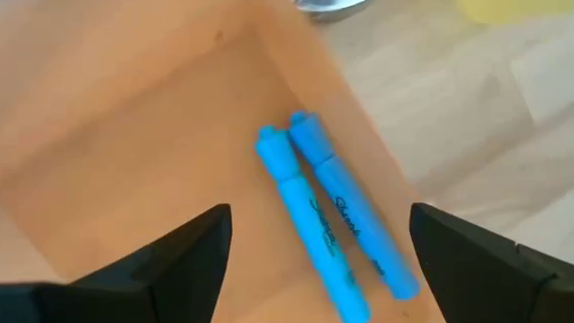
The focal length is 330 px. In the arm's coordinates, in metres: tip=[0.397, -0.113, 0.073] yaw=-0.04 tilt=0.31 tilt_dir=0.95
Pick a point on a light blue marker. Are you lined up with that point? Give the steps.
Light blue marker: pixel (308, 135)
Spot straight below the gripper: (293, 189)
Gap right in the picture: about 0.008 m
Gap up in the picture: about 0.027 m
Picture right, in the arm's axes = (cos(yaw), sin(yaw)) = (cos(-0.04), sin(-0.04)) = (0.999, -0.040)
Picture up, in the arm's axes = (-sin(yaw), cos(yaw)) = (0.040, 0.999)
Move = gap right * picture right + gap up * picture up = 0.008 * (0.999, -0.040) + 0.027 * (0.040, 0.999) = (0.009, 0.027) m
New position = tip + move = (0.397, -0.113) + (0.009, 0.027) = (0.406, -0.086) m
Distance to move = sqrt(0.009^2 + 0.027^2) = 0.028 m
Lined up (within 0.02 m)? 0.028 >= 0.02, so no
